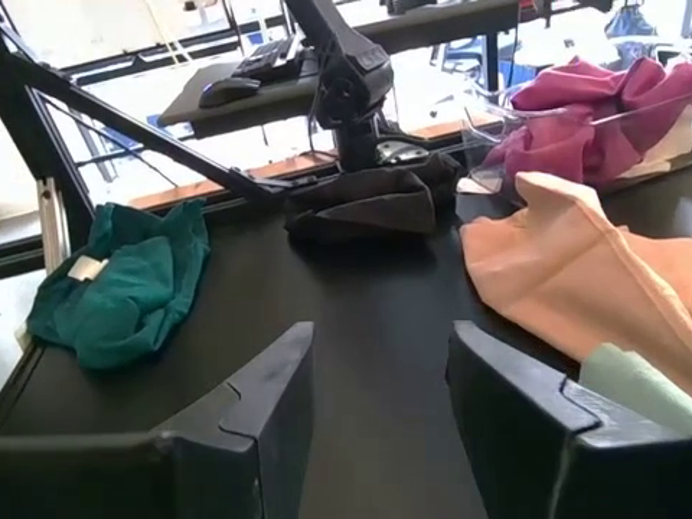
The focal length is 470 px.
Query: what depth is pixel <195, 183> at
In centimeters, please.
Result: 75.1cm
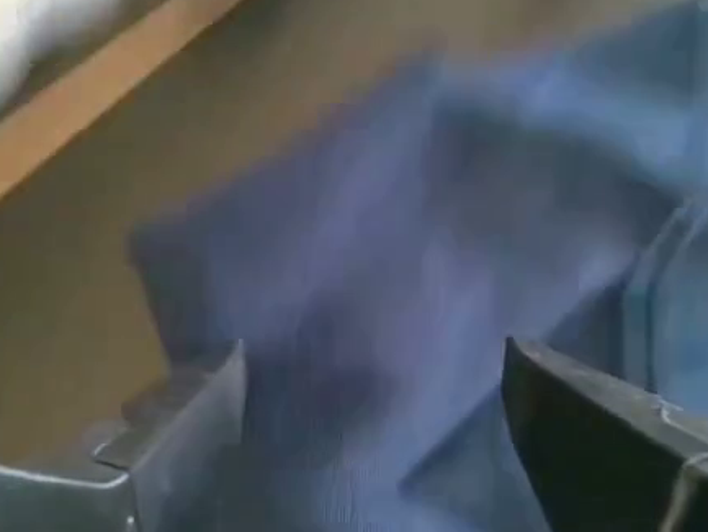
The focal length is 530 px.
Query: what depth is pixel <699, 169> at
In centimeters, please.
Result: 16.6cm
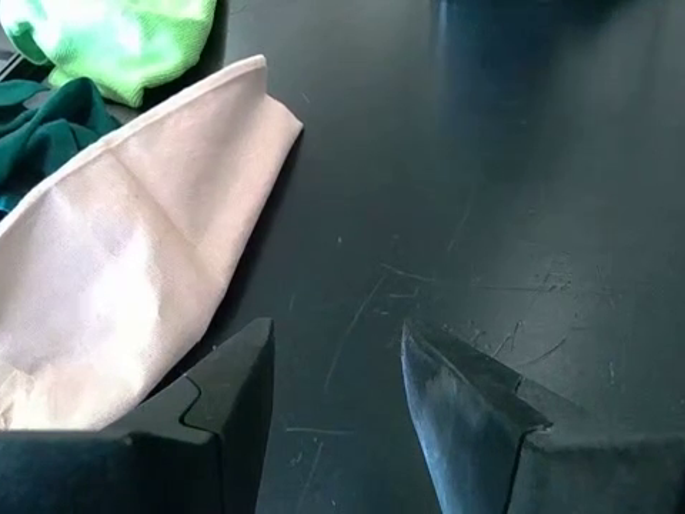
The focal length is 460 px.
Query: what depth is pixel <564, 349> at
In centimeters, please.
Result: 19.0cm
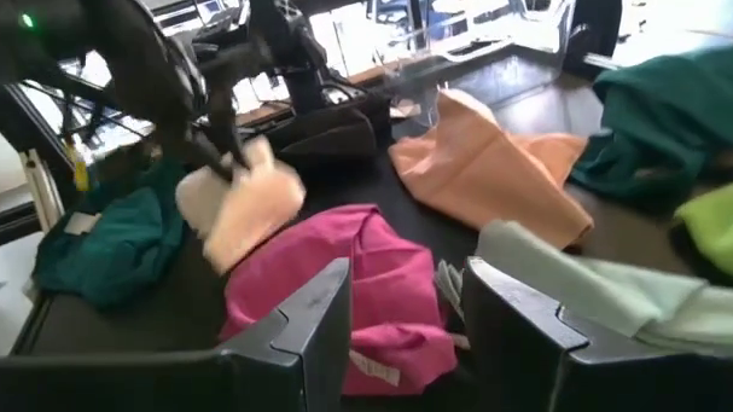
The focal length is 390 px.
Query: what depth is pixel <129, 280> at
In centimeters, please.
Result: 37.6cm
